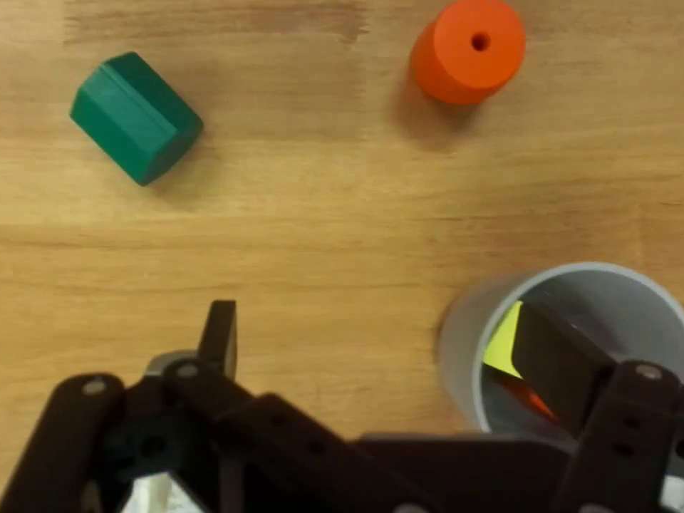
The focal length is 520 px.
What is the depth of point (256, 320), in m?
0.242
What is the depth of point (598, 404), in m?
0.096
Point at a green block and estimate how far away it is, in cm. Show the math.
Position in the image: (133, 117)
Edge pixels: (102, 149), (167, 84)
Size in pixels = √((167 - 102)² + (149 - 84)²) = 92 px
True size ≈ 3.6 cm
Distance from the camera = focal length · true size / size in pixels = 520 · 3.6 / 92 = 20.3 cm
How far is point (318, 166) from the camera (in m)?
0.240
